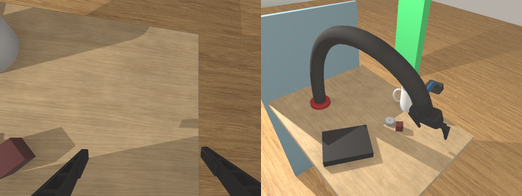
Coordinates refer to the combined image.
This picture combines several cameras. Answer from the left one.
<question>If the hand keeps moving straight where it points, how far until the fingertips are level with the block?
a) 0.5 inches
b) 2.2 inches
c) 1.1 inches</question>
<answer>c</answer>
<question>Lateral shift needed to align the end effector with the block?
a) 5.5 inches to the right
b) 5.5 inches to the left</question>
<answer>b</answer>
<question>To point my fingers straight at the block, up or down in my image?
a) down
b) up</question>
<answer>a</answer>
